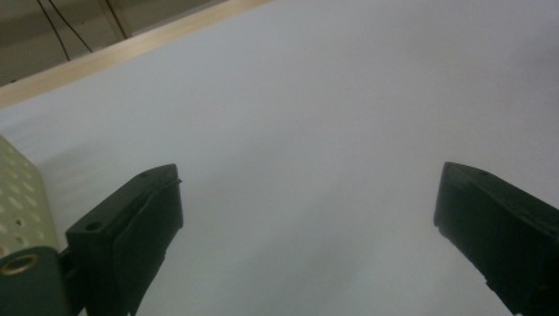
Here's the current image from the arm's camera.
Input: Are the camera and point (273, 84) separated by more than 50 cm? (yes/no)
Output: no
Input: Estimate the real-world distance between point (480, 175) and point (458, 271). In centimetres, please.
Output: 11.3 cm
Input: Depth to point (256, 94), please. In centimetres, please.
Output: 28.3 cm
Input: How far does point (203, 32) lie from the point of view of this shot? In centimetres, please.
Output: 37.1 cm
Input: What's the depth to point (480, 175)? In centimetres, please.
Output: 8.1 cm
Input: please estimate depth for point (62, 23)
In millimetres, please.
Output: 1075 mm
